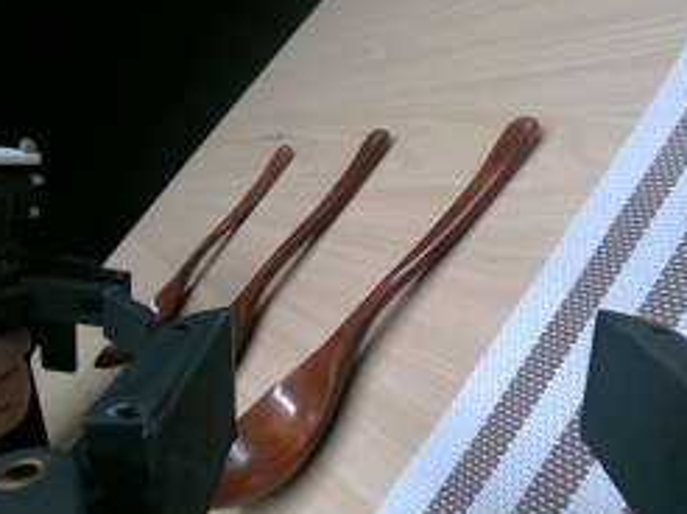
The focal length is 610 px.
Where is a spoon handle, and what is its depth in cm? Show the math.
Pixel: (523, 132)
Edge pixels: (344, 349), (534, 122)
Span in pixels = √((534 - 344)² + (349 - 122)²) = 296 px
Actual span ≈ 11.0 cm
Depth = focal length × actual span / span in pixels = 610 × 11.0 / 296 = 22.7 cm
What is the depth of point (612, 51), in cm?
23.2
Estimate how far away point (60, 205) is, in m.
1.123
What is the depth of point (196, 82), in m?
1.197
